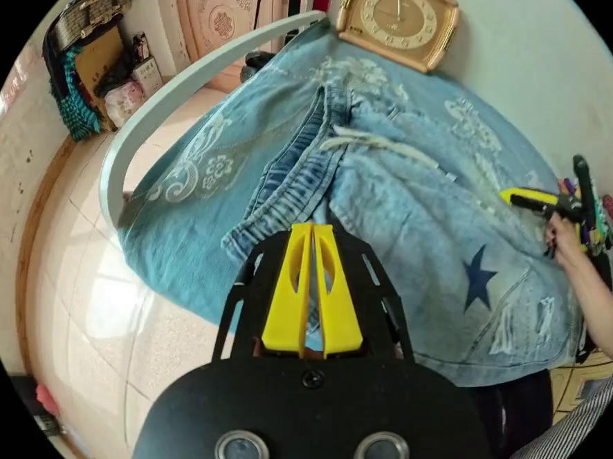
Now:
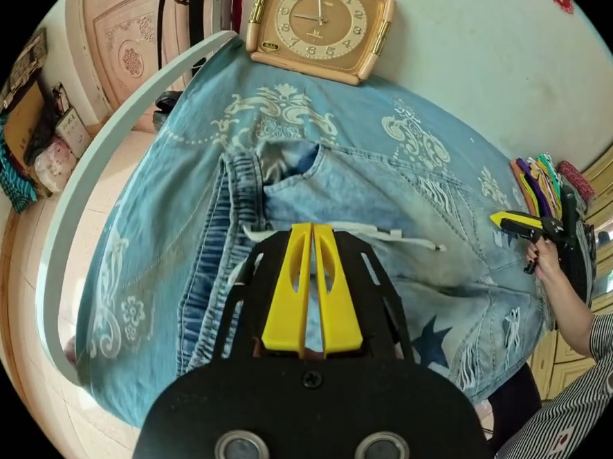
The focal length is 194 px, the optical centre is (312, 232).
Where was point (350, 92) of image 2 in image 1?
[420, 77]
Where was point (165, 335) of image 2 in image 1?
[245, 187]
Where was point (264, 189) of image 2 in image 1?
[352, 109]
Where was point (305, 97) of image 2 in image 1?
[383, 70]
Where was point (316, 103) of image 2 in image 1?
[392, 76]
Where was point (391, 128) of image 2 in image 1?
[452, 110]
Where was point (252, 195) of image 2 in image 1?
[341, 110]
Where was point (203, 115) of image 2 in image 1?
[302, 63]
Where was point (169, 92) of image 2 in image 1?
[259, 52]
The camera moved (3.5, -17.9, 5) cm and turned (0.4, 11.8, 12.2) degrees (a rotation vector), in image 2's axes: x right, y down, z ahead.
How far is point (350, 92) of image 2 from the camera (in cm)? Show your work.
Same point in image 1: (420, 77)
Lens distortion: too large to triangulate
Depth ≈ 52.2 cm
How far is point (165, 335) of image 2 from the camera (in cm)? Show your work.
Same point in image 1: (245, 187)
Lens distortion: too large to triangulate
Depth ≈ 19.7 cm
